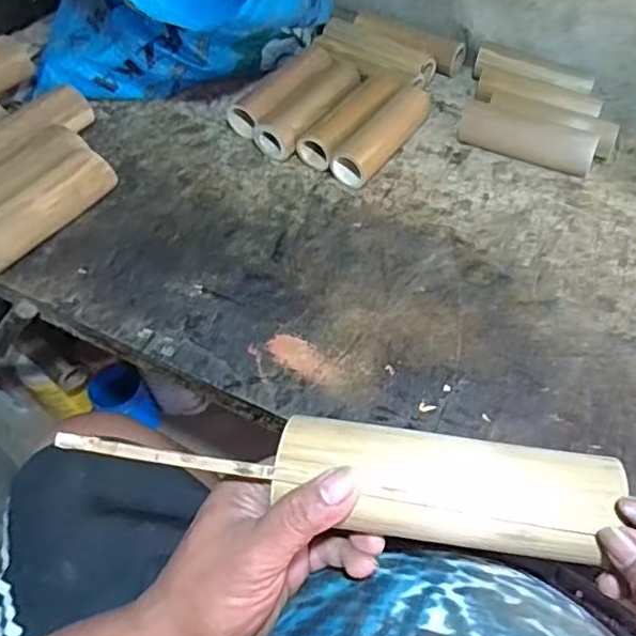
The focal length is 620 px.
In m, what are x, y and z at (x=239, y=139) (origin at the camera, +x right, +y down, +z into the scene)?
(-0.104, -0.247, 0.864)

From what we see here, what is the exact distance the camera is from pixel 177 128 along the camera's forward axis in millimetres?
887

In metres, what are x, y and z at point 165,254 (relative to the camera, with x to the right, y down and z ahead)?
(-0.175, -0.075, 0.750)

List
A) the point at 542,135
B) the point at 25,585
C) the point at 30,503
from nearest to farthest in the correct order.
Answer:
1. the point at 25,585
2. the point at 30,503
3. the point at 542,135

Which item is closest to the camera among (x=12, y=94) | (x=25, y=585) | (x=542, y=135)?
(x=25, y=585)

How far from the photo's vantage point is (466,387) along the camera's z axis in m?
0.606

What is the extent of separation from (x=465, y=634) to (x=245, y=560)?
0.111 metres

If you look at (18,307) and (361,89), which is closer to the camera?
(18,307)

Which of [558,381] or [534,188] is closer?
[558,381]

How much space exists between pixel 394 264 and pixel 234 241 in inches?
7.62

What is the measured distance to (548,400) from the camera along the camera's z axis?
59.3 cm

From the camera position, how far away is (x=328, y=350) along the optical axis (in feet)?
2.122

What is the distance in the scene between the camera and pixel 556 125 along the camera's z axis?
789 mm

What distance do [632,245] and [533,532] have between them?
0.537 meters

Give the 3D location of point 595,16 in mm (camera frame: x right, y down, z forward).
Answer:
(395, -430, 818)

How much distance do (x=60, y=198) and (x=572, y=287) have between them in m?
0.596

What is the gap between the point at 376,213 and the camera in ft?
2.513

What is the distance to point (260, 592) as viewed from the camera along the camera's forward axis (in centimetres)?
30.1

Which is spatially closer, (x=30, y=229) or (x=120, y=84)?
(x=30, y=229)

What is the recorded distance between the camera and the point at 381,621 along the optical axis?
30.7 centimetres

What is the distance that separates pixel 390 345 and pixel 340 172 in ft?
0.889

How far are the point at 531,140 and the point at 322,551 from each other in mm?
645

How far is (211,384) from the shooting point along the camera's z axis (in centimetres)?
63.3
